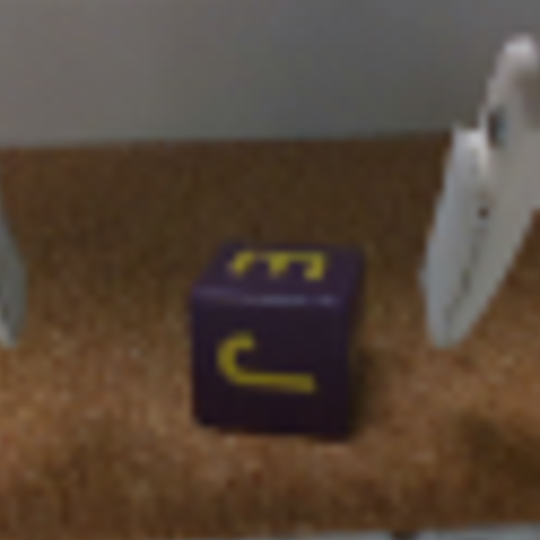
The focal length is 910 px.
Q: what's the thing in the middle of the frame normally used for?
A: It looks like a letter block, normally used for play, stacking or learning the alphabet.
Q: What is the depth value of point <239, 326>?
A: 19.8 cm.
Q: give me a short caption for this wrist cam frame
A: A dark purple cube with yellow letters sits on a brown surface between pale gripper fingers.
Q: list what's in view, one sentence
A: A purple lettered cube, a brown speckled surface, a grey background and pale gripper fingers at the left and right.
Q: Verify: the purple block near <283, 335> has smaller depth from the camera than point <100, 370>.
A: Yes.
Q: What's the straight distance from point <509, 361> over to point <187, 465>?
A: 9.2 cm.
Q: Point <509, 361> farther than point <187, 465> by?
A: 4.2 cm.
